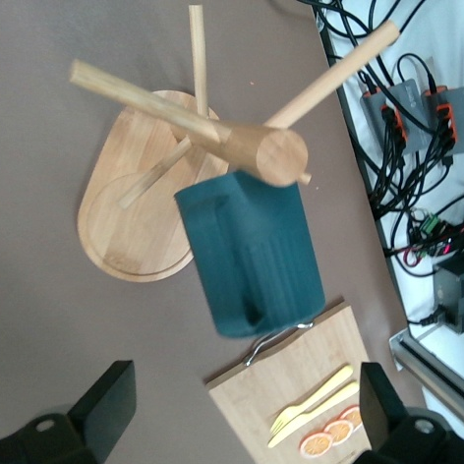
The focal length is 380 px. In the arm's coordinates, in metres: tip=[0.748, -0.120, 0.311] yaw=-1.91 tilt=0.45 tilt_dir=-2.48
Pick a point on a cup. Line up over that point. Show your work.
Cup: pixel (249, 255)
Going straight down, the gripper lands at: (214, 320)
Offset right in the image ≈ 0.022 m
Offset up in the image ≈ 0.035 m
Image right, in the arm's axes = (cos(yaw), sin(yaw)) = (cos(-1.91), sin(-1.91)) = (-0.333, -0.943)
Image up, in the arm's axes = (-sin(yaw), cos(yaw)) = (0.943, -0.333)
Move = offset right × image right + offset up × image up = 0.022 × (-0.333, -0.943) + 0.035 × (0.943, -0.333) = (0.026, -0.032) m
Target = tip + move = (0.748, -0.120) + (0.026, -0.032) = (0.774, -0.152) m
Length of the move = √(0.026² + (-0.032)²) = 0.041 m
Lined up to begin with (within 0.02 m)? 0.041 ≥ 0.02, so no
